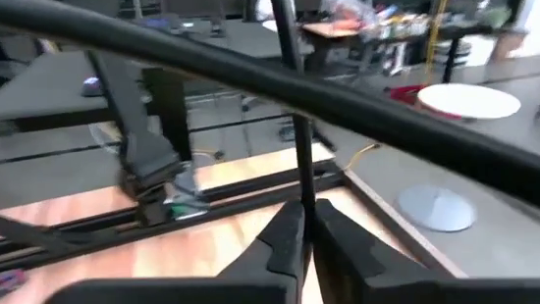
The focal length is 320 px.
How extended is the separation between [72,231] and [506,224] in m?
1.928

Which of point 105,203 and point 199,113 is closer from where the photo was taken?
point 105,203

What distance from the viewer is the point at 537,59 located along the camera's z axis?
4164mm

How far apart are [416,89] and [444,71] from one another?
48.8 centimetres

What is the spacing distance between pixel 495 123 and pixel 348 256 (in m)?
3.183

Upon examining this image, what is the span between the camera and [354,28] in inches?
81.50

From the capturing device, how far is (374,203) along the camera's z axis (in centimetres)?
58.1

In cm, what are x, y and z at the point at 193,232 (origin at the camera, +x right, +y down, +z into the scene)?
(-13.1, 14.0, 55.1)

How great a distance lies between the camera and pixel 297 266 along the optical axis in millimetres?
63

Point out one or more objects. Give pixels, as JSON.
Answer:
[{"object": "single strand", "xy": [306, 176]}]

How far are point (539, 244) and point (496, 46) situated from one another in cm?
330.9

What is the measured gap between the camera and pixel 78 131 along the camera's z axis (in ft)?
8.900

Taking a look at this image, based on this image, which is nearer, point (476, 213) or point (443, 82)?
point (476, 213)

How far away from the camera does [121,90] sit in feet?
1.486

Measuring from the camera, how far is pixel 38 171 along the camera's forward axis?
2180 millimetres

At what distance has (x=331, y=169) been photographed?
2.207 feet

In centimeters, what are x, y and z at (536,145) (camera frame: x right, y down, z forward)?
(196.9, -4.8, 226.7)

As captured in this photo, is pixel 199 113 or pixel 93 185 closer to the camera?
pixel 93 185
